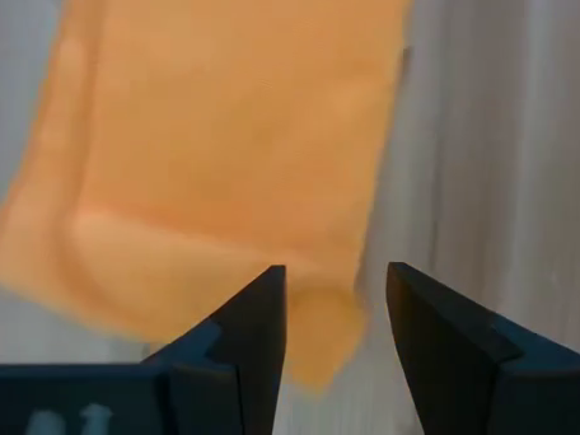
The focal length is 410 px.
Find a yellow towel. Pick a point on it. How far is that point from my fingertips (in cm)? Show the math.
Where the fingertips would meet: pixel (334, 282), depth ≈ 11.0 cm
Yellow towel: pixel (200, 60), depth ≈ 18.1 cm
Ahead = object depth - fingertip depth = 18.1 - 11.0 = 7.1 cm
Right of the fingertips ≈ -5.2 cm
Down from the fingertips ≈ -8.5 cm
Total distance = √(ahead² + right² + down²) = √(7.1² + (-5.2)² + (-8.5)²) = 12.2 cm
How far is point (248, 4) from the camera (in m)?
0.180
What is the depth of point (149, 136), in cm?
17.9
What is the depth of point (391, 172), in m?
0.177
